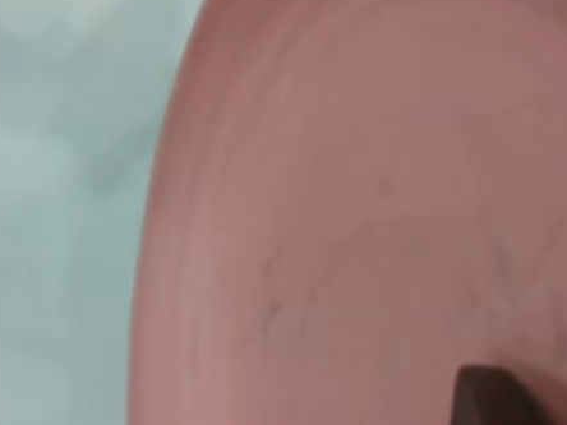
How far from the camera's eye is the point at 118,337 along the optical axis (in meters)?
0.379

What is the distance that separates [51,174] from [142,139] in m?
0.063

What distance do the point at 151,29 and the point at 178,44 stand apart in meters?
0.026

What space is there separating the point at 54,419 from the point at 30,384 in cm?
2.7

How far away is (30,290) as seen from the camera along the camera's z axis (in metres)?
0.417

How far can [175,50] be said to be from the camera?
17.77 inches

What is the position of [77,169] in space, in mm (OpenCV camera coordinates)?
(-119, -25, 446)

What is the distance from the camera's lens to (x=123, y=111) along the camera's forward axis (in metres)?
0.450

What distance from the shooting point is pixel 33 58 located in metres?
0.506

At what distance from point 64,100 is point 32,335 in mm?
153

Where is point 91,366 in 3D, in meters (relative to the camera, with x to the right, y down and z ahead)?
(-0.095, 0.076, 0.378)

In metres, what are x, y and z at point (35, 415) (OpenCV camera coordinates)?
(-0.123, 0.101, 0.377)

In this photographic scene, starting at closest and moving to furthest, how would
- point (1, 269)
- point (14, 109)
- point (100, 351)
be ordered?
point (100, 351), point (1, 269), point (14, 109)

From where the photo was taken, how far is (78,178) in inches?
17.40

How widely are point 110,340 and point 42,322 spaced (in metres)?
0.047

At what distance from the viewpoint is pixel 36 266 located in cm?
42.4

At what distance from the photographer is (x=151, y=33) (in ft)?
1.535

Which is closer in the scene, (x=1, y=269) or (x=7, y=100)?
(x=1, y=269)

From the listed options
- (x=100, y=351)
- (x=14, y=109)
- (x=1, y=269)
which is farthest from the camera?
(x=14, y=109)

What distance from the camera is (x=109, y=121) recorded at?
0.452m

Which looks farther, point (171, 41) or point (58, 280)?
point (171, 41)
